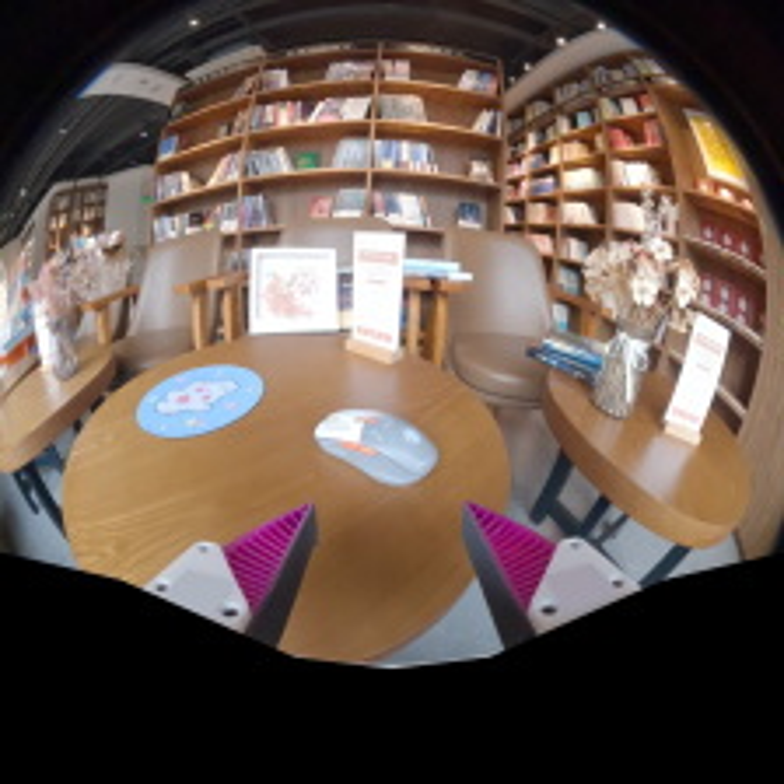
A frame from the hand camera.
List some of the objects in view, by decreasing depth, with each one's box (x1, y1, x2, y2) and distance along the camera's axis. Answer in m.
brown leather chair: [444, 228, 553, 410]; 1.098 m
brown leather chair: [84, 231, 220, 385]; 1.010 m
white framed picture: [248, 248, 340, 332]; 0.914 m
white sign stand: [346, 231, 406, 364]; 0.466 m
glass vase: [592, 318, 658, 420]; 0.380 m
blue round mouse pad: [136, 364, 262, 438]; 0.369 m

